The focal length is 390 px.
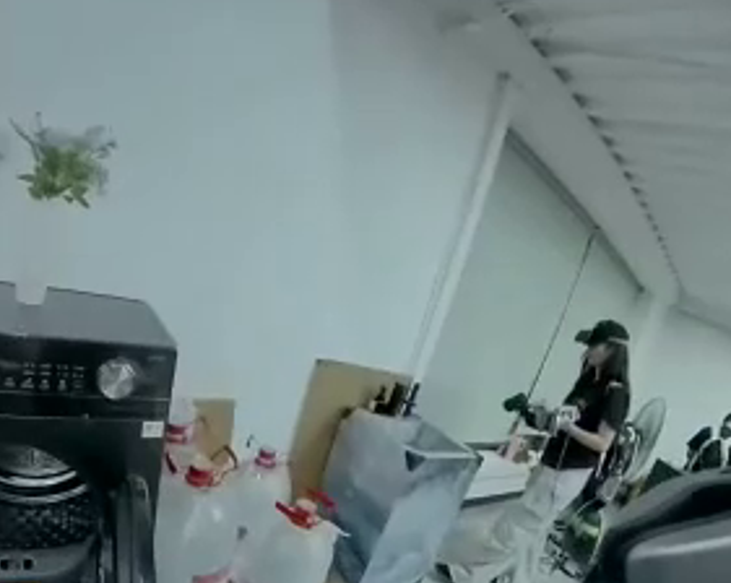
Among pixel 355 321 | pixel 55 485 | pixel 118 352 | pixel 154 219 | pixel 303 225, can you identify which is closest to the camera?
pixel 118 352

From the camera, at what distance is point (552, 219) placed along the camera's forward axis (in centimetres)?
290.6

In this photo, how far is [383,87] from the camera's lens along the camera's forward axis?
66.28 inches

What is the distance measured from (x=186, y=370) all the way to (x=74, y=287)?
0.482 meters

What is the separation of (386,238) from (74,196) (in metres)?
1.282

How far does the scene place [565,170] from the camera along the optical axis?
2783mm

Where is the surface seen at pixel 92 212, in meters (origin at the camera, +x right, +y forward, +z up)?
(-0.813, 1.084, 0.293)

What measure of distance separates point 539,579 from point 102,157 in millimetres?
2998

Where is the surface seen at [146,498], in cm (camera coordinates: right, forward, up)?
(-28.4, 40.7, -25.3)

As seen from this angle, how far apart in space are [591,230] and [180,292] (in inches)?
131.01

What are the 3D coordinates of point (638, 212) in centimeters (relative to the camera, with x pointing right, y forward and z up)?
(232.2, 323.3, 80.3)

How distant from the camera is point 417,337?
203.1 centimetres

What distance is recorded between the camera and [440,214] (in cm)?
198.8

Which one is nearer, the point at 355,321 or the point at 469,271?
the point at 355,321

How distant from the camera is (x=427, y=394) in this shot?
2.330 meters

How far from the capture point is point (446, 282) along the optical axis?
2.058m

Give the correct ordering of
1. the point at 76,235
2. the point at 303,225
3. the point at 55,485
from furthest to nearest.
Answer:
the point at 303,225
the point at 76,235
the point at 55,485

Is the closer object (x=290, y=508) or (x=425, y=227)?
(x=290, y=508)

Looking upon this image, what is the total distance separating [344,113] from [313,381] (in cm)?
110.6

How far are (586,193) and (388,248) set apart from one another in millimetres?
2061

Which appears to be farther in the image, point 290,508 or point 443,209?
point 443,209

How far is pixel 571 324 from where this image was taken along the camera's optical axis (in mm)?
3425

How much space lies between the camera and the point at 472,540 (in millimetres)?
2265
